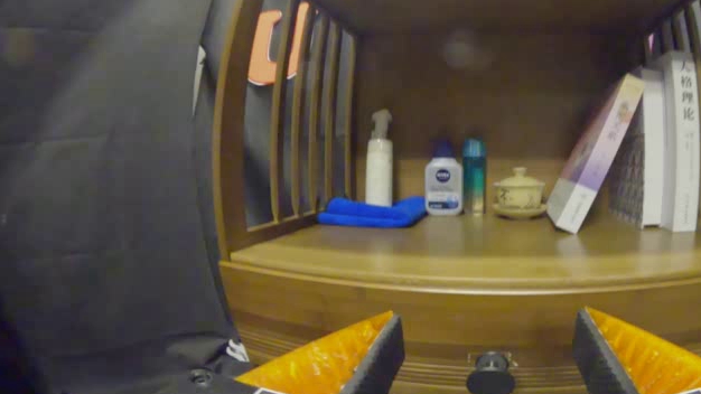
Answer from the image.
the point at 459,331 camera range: 0.266m
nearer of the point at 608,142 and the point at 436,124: The point at 608,142
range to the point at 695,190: 0.280m
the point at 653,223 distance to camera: 0.337m
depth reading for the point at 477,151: 0.541m
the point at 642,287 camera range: 0.203m
